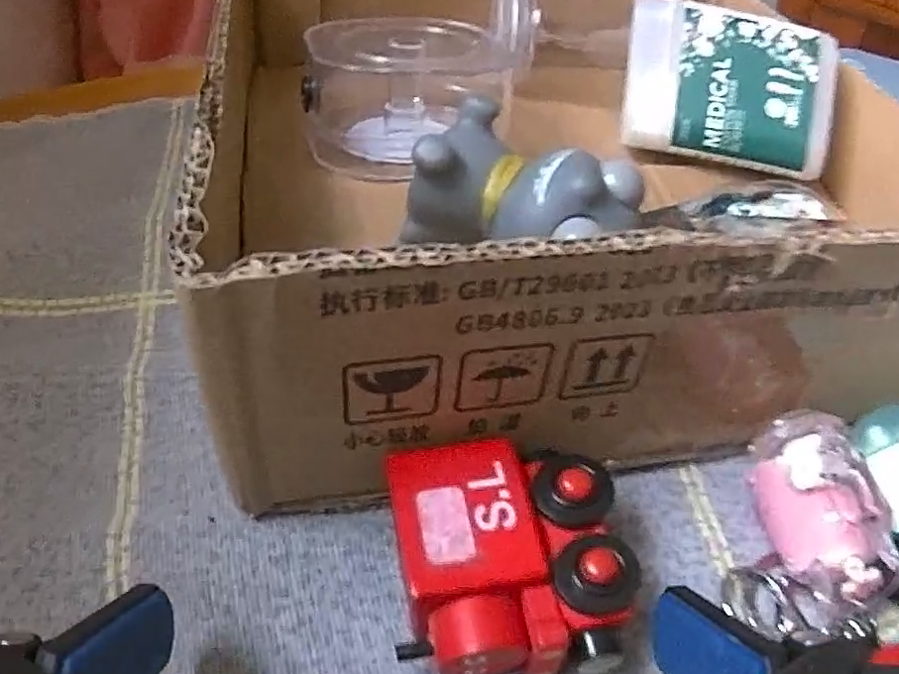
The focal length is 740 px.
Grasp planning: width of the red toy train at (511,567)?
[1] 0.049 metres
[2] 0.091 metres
1
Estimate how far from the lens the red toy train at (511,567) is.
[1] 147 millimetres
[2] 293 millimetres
1
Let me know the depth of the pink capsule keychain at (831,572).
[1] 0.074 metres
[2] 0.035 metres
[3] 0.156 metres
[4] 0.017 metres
3
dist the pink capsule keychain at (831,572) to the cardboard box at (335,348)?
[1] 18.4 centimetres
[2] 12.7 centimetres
2
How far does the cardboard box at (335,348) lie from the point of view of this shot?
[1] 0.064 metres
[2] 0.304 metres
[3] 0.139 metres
3
